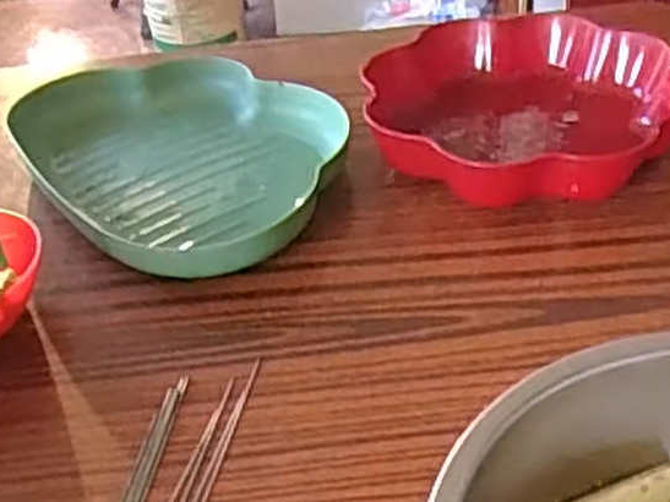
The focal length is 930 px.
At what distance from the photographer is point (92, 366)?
0.49m

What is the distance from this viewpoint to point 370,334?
48.7cm

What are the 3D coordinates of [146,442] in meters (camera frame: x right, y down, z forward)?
(-0.089, 0.090, 0.439)

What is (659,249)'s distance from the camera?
53.2 centimetres

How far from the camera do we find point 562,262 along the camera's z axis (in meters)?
0.53

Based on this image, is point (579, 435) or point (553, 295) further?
point (553, 295)

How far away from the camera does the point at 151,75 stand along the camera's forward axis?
0.70 metres

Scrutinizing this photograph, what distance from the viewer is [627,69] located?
25.36 inches

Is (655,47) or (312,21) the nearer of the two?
(655,47)

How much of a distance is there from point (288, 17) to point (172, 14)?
0.32 meters

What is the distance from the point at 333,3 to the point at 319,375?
215.0cm

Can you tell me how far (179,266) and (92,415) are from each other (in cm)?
12.3

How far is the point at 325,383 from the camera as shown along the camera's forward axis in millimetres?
462

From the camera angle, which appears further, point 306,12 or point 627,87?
point 306,12

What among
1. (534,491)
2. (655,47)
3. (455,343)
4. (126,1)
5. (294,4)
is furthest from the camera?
(126,1)

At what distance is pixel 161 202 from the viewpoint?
0.60 meters

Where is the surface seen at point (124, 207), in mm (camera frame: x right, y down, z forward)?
(-135, -28, 598)

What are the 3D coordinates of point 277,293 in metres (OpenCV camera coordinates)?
(-0.032, 0.024, 0.525)

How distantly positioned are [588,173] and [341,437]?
223 millimetres

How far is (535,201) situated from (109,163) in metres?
0.29

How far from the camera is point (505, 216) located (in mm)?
565

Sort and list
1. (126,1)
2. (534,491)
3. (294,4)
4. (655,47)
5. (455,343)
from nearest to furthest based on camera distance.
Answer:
(534,491)
(455,343)
(655,47)
(294,4)
(126,1)

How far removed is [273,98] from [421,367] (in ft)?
0.89
